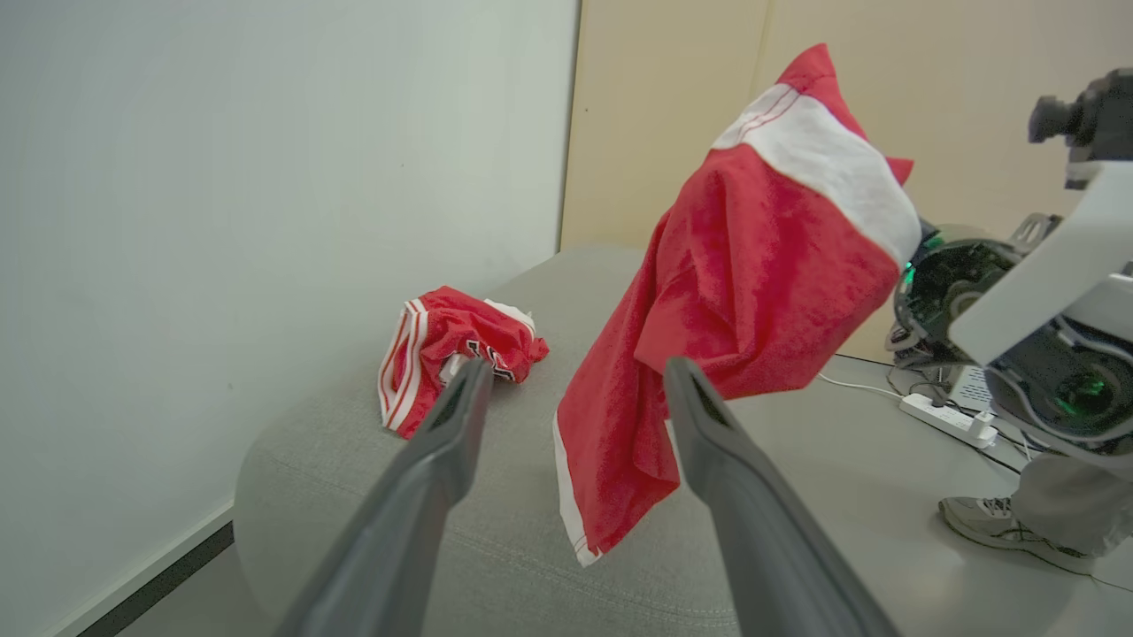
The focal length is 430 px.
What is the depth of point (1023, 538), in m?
0.73
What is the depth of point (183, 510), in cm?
59.0
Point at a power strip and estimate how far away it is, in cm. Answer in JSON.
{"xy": [948, 417], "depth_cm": 108.5}
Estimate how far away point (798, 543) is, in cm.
6.1
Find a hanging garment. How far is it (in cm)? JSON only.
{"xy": [751, 264], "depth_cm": 16.9}
